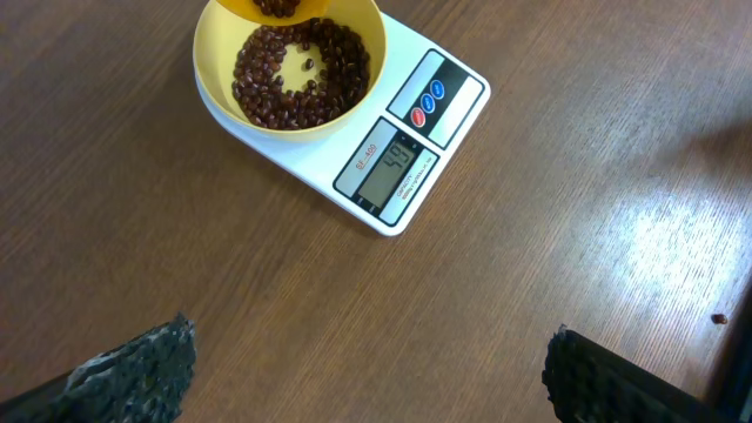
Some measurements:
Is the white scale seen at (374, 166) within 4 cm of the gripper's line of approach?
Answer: yes
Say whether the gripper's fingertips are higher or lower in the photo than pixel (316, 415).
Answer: higher
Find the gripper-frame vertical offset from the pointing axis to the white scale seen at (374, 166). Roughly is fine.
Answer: down: 1 in
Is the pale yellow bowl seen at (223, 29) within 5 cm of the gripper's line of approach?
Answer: no
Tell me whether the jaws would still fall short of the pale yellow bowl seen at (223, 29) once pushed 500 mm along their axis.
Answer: no
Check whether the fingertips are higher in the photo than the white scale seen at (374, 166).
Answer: no
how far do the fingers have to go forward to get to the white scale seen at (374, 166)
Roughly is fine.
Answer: 8 in
